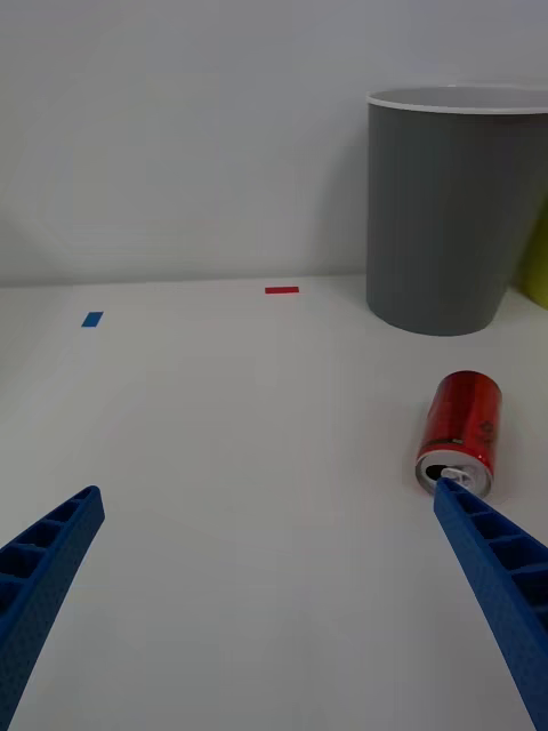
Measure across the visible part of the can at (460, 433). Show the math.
Physical size ≈ 4.9 cm
Opposite edges: (425, 429), (496, 437)
Apparent size = √((496 − 425)² + (437 − 429)²) = 71 px
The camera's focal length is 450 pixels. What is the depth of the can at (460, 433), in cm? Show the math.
Depth = focal length × physical size ÷ apparent size = 450 × 4.9 ÷ 71 = 31.1 cm
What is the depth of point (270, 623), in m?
0.261
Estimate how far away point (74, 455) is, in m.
0.370
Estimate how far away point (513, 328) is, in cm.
51.4
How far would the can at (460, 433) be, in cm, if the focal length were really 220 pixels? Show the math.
Depth = focal length × physical size ÷ apparent size = 220 × 4.9 ÷ 71 = 15.2 cm
